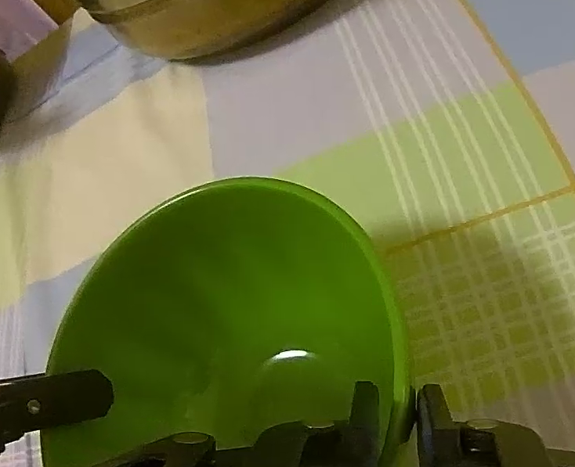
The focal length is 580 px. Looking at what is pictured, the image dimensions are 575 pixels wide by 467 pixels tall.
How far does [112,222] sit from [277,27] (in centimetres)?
16.3

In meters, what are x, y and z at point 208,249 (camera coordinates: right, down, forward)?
(-0.028, 0.006, 0.205)

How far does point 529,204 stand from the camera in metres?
0.231

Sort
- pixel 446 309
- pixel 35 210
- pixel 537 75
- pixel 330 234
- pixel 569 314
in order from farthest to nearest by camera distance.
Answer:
pixel 35 210 → pixel 537 75 → pixel 446 309 → pixel 569 314 → pixel 330 234

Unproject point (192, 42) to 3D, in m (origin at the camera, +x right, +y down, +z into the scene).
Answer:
(-0.064, -0.121, 0.358)

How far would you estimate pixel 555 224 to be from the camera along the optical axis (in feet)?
0.724

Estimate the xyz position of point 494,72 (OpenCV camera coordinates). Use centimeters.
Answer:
(10.1, -8.2, 27.2)

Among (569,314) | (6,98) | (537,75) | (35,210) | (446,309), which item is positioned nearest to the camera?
(569,314)

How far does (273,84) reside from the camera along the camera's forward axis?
349mm

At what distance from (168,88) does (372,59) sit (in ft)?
0.529

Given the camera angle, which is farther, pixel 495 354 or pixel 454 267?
pixel 454 267

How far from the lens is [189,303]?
0.704 ft

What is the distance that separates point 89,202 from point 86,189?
0.046 feet

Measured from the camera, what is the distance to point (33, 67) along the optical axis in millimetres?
575

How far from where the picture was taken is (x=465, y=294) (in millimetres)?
228

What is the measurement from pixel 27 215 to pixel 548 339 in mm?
391

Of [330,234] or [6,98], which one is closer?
[330,234]

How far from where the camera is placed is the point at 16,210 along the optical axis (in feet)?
1.479

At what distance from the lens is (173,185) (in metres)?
0.354

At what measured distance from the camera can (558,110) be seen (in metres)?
0.244

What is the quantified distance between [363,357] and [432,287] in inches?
2.42

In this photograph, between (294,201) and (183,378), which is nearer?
(294,201)
